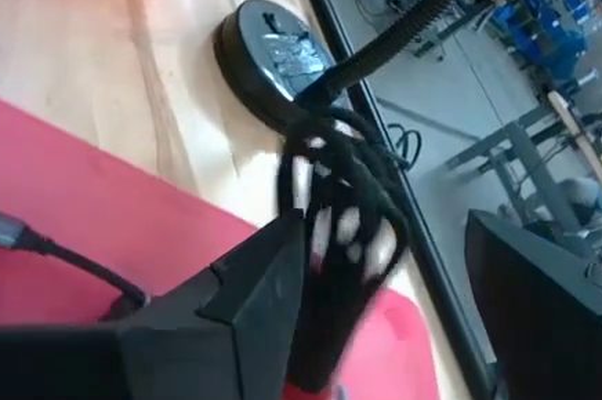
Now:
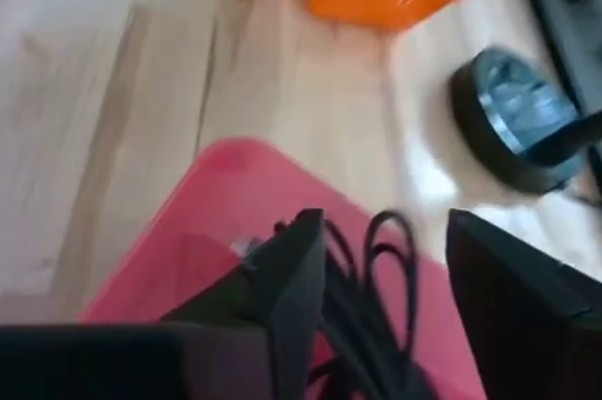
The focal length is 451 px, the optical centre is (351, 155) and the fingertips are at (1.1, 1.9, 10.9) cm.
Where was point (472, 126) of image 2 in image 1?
[242, 75]
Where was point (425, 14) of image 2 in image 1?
out of view
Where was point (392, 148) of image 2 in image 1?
[152, 97]
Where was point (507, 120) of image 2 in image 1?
[276, 68]
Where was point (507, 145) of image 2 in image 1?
[281, 92]
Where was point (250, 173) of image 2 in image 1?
out of view
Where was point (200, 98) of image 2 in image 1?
out of view
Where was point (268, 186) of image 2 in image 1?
out of view
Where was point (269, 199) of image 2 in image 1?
out of view
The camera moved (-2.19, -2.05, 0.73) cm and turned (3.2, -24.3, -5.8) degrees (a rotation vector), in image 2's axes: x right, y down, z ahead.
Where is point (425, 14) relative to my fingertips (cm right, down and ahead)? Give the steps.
Same point in image 1: out of view, so can't triangulate
Depth by eye ≈ 33.8 cm
Right of the camera = (x - centre x) × depth / focal length = (425 - 351) × 33.8 / 451 = 5.5 cm
Down from the camera = (y - centre y) × depth / focal length = (14 - 155) × 33.8 / 451 = -10.6 cm
Offset = (right, down, depth) - fingertips = (5.5, -10.6, 33.8) - (1.1, 1.9, 10.9) = (4.4, -12.5, 22.9) cm
Would closing now pinch that exact spot? no
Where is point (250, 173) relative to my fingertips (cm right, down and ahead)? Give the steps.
Same point in image 1: out of view, so can't triangulate
Depth by eye ≈ 17.8 cm
Right of the camera = (x - centre x) × depth / focal length = (250 - 351) × 17.8 / 451 = -4.0 cm
Down from the camera = (y - centre y) × depth / focal length = (173 - 155) × 17.8 / 451 = 0.7 cm
Offset = (right, down, depth) - fingertips = (-4.0, 0.7, 17.8) - (1.1, 1.9, 10.9) = (-5.1, -1.2, 6.9) cm
Would closing now pinch that exact spot? no
